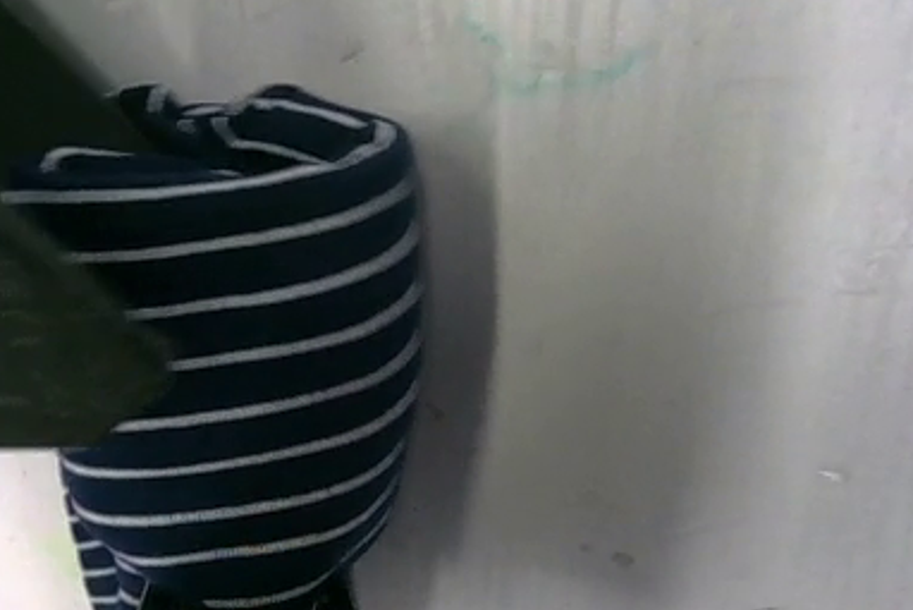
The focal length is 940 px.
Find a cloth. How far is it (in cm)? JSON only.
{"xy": [259, 240], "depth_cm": 10.5}
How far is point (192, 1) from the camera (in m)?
0.134
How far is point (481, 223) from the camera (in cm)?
13.0
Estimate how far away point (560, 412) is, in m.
0.136
